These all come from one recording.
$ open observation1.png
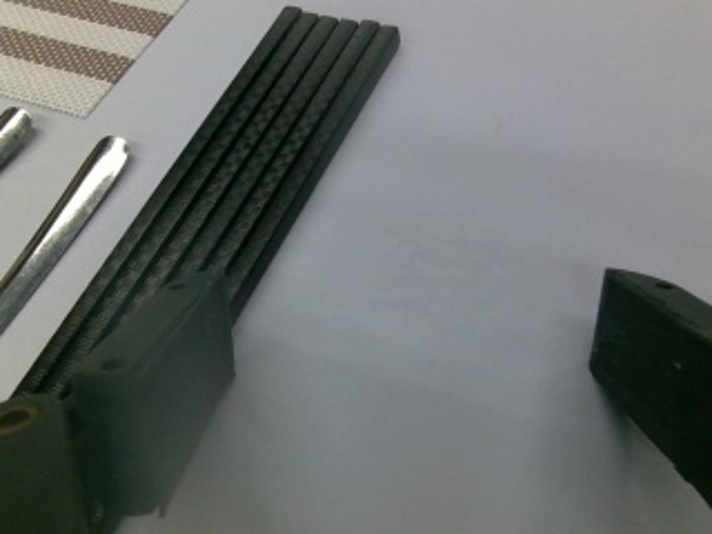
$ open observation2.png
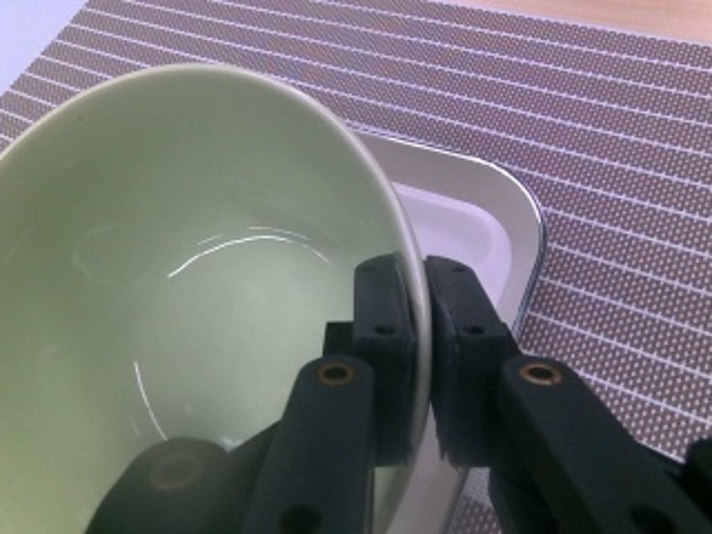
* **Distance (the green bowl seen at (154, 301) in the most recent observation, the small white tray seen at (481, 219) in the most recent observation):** 4.6 inches
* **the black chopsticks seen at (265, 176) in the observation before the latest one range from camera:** 4.8 inches
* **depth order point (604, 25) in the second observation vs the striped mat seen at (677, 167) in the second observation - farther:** Point (604, 25) in the second observation
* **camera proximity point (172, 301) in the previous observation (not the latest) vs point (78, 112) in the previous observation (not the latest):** Point (172, 301) in the previous observation (not the latest)
